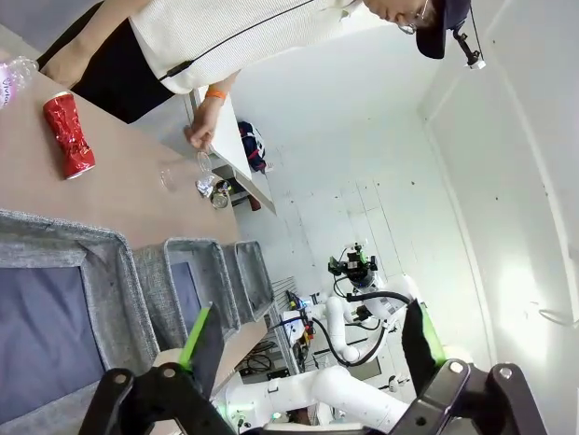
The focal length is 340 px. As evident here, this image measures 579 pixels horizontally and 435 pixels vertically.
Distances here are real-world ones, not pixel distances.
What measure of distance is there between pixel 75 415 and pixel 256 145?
237.3 cm

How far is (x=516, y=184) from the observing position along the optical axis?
6.969ft

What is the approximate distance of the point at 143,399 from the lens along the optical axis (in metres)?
0.09

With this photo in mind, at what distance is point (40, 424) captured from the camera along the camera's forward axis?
0.768ft

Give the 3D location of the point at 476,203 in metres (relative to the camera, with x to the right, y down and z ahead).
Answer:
(1.800, -0.137, 2.913)

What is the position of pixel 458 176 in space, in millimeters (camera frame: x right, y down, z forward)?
(1739, -425, 3182)

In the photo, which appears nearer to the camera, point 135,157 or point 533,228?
point 135,157

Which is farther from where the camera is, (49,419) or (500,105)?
(500,105)

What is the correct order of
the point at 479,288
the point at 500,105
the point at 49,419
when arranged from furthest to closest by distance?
the point at 479,288, the point at 500,105, the point at 49,419

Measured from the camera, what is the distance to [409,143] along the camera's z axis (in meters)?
3.61

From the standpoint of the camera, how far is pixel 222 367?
0.74 meters

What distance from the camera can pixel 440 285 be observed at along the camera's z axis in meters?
3.44

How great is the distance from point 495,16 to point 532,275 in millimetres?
1928

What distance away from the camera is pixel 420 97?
3.32 m

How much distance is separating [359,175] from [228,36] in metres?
3.15

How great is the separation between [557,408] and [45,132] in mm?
3378

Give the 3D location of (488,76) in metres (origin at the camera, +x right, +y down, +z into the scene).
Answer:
(1.441, -1.038, 2.018)

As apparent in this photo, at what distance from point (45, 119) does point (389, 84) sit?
9.975 ft

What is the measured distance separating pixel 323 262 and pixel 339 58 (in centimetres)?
211.3

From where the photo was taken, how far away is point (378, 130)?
144.38 inches

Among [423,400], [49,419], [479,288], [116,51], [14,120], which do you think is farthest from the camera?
[479,288]

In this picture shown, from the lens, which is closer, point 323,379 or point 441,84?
point 323,379

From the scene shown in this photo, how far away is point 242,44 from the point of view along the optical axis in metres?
0.67
